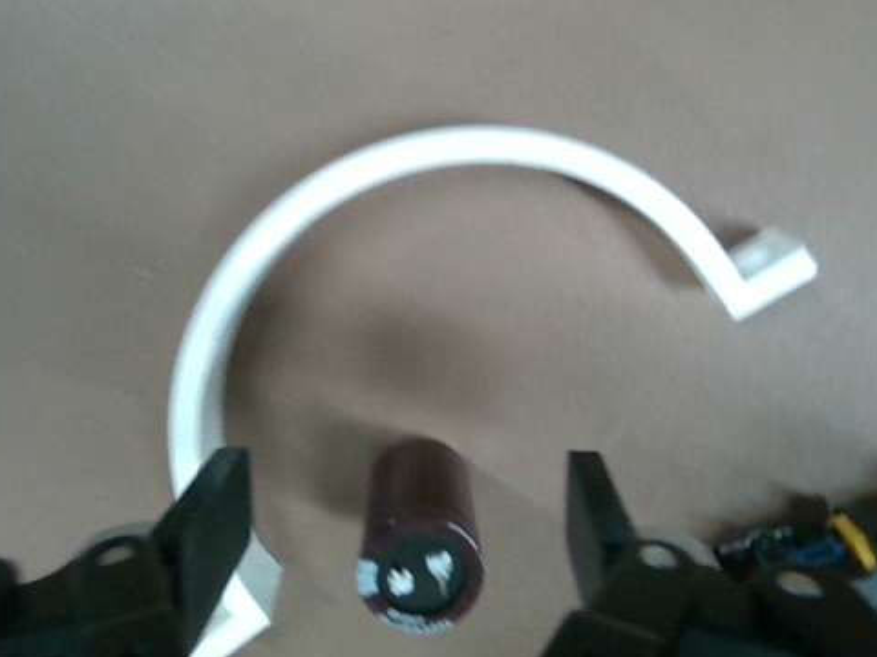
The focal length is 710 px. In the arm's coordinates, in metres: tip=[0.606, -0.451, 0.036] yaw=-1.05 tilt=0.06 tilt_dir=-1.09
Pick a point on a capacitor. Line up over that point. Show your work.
Capacitor: pixel (419, 566)
Going straight down, the gripper lands at: (407, 487)
Gap right in the picture ≈ 0.002 m
Gap up in the picture ≈ -0.013 m
Picture right, in the arm's axes = (cos(yaw), sin(yaw)) = (cos(-1.05), sin(-1.05)) = (0.498, -0.867)
Picture up, in the arm's axes = (-sin(yaw), cos(yaw)) = (0.867, 0.498)
Move = gap right · picture right + gap up · picture up = 0.002 · (0.498, -0.867) + (-0.013) · (0.867, 0.498) = (-0.010, -0.008) m
Target = tip + move = (0.606, -0.451) + (-0.010, -0.008) = (0.596, -0.459) m
Length of the move = √((-0.010)² + (-0.008)²) = 0.013 m
Lined up before the move (within 0.02 m)? 0.013 < 0.02, so yes
